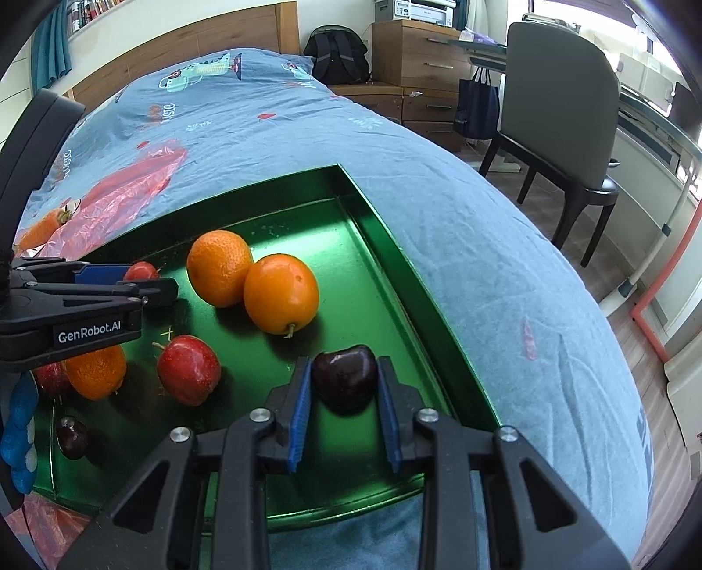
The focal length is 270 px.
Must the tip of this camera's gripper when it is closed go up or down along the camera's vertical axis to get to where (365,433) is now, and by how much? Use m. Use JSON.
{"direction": "down", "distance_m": 0.027}

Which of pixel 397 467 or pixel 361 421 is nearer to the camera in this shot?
pixel 397 467

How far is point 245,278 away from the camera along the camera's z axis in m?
0.14

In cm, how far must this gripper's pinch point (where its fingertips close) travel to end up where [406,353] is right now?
3.2

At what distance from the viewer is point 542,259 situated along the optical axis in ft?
0.55

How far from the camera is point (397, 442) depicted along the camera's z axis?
68mm

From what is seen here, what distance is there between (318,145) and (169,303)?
0.26 metres

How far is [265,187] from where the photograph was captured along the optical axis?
0.20 metres

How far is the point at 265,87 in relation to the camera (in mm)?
767

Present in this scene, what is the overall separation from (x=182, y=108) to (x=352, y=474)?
3.721 feet

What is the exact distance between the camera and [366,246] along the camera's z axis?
0.18 m

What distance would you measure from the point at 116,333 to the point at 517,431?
15.2cm

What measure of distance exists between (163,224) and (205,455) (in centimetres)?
19.6

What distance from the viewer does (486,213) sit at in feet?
0.64

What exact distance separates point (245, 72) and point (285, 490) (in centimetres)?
126.0

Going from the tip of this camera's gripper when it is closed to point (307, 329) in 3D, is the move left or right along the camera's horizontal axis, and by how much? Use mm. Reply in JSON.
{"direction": "left", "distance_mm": 21}

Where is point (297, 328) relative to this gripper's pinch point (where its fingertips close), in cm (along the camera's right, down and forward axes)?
(-2.3, -2.0, 0.0)

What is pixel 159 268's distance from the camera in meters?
0.19

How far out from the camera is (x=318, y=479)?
98 mm

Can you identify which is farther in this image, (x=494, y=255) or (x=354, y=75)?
(x=354, y=75)

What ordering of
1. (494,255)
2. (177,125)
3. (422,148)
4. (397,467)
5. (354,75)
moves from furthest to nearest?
(354,75) > (177,125) > (422,148) > (494,255) > (397,467)

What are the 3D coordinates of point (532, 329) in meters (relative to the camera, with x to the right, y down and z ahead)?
(0.106, 0.020, 0.124)

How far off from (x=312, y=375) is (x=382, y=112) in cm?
149.5

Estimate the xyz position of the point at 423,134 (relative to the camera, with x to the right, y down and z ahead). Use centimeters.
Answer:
(46.9, -93.6, 133.5)

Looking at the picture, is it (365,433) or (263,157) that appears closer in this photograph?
(365,433)

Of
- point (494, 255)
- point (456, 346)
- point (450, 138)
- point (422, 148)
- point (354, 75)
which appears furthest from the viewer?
point (450, 138)

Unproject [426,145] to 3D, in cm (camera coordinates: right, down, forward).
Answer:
(11.3, -20.2, 31.4)
